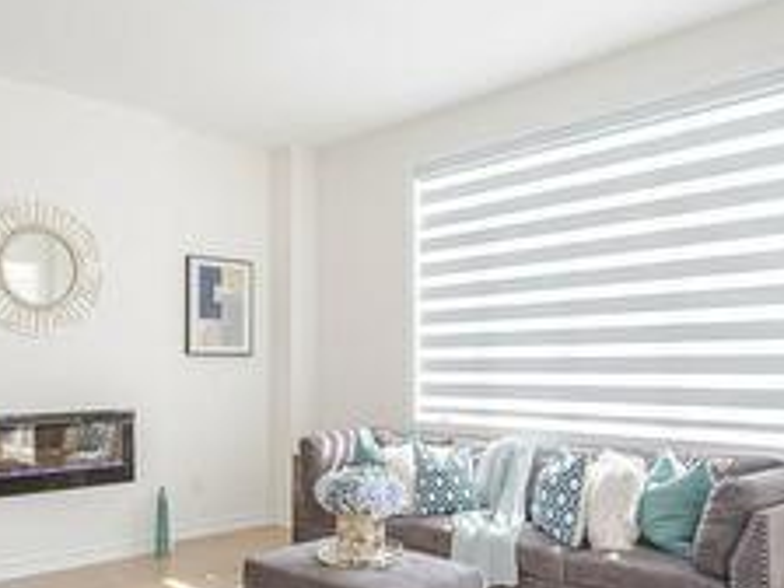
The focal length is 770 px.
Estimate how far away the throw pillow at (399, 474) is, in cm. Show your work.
Endpoints: (396, 442), (405, 513)
Physical size ≈ 38.9 cm
Size in the image = √((405 − 396)² + (513 − 442)²) = 72 px
Depth = focal length × physical size / size in the image = 770 × 38.9 / 72 = 416.0 cm
